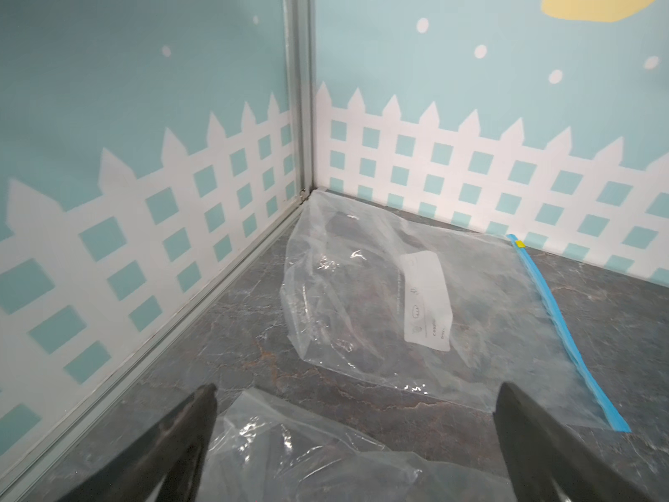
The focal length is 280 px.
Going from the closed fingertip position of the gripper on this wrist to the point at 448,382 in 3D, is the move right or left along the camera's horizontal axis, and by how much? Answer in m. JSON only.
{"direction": "right", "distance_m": 0.101}

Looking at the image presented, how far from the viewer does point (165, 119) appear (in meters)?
0.289

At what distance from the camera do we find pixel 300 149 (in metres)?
0.511

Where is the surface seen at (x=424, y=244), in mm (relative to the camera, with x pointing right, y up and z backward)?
(132, 9, -397)

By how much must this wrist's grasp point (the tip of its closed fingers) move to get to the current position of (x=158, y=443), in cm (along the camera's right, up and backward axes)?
(-5.1, 0.3, 2.1)

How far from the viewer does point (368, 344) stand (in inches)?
11.40

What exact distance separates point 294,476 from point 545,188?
18.02 inches

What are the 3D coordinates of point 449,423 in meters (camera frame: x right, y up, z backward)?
(0.099, -0.137, -0.235)

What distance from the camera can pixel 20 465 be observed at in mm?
246

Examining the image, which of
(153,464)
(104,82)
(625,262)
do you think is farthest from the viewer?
(625,262)

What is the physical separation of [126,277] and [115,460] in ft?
0.915

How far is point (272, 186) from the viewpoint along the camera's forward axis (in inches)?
19.16

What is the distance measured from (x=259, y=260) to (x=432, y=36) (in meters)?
0.357

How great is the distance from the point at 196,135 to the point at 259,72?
0.132m

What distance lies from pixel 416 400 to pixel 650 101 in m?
0.419

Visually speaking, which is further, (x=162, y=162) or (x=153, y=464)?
(x=162, y=162)

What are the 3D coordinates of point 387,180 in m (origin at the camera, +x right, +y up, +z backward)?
(0.097, 0.118, -0.493)

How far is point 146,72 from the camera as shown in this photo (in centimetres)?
26.1

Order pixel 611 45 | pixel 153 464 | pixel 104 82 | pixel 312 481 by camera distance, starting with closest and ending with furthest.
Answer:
pixel 153 464 < pixel 312 481 < pixel 104 82 < pixel 611 45

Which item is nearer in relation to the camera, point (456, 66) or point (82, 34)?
point (82, 34)

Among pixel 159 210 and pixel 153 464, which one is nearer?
pixel 153 464

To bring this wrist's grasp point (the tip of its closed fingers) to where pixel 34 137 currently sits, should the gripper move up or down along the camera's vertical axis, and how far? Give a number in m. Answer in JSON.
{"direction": "up", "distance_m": 0.122}

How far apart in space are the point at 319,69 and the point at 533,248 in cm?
42.1

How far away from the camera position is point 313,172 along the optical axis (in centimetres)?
55.0

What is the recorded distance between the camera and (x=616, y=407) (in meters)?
0.243

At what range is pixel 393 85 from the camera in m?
0.407

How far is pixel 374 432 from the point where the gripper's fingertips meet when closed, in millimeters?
166
